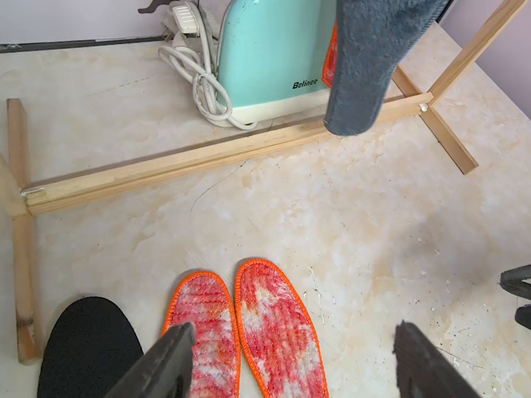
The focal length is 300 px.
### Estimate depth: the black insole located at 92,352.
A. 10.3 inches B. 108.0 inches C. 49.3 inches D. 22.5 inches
A

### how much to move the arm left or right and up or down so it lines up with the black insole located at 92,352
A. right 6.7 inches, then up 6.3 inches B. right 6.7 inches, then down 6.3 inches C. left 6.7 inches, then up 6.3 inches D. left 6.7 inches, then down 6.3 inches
D

